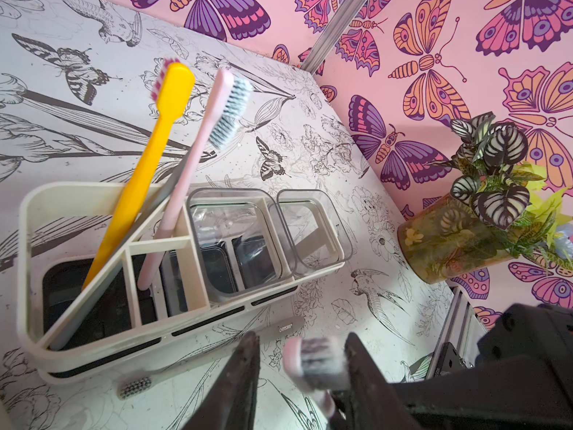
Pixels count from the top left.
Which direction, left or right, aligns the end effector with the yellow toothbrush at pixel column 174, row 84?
left
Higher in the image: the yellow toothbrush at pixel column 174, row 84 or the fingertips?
the yellow toothbrush at pixel column 174, row 84
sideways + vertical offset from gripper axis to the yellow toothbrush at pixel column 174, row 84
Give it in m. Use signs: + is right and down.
-0.060, -0.084
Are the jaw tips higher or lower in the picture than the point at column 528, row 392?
higher
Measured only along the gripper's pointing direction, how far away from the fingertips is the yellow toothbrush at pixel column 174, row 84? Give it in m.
0.064
